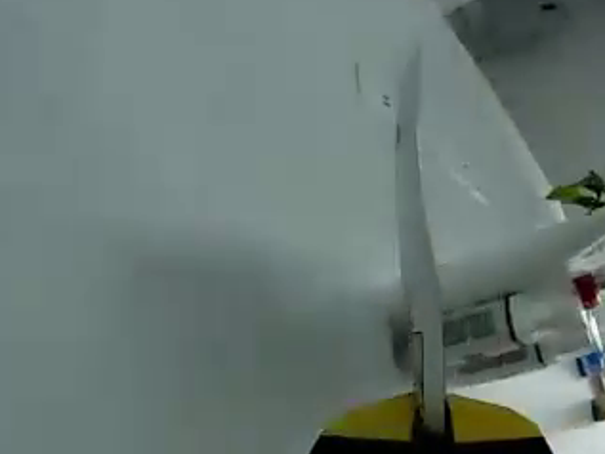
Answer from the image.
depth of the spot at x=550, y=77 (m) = 2.308
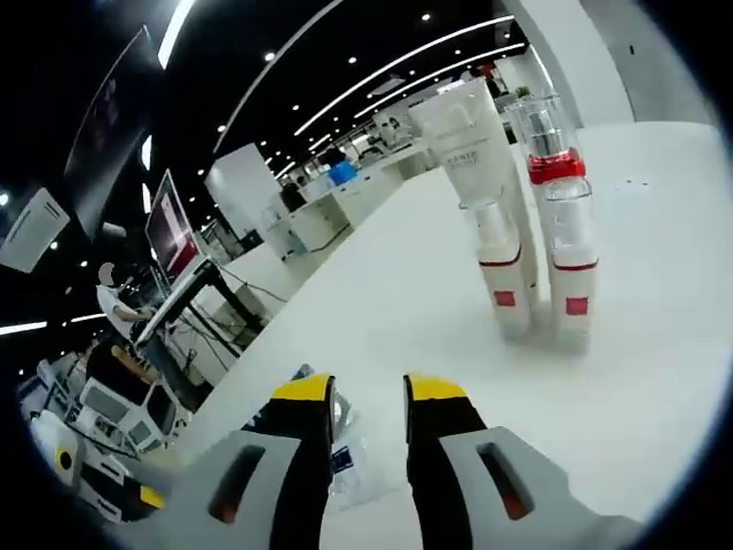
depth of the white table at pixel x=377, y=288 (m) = 0.369
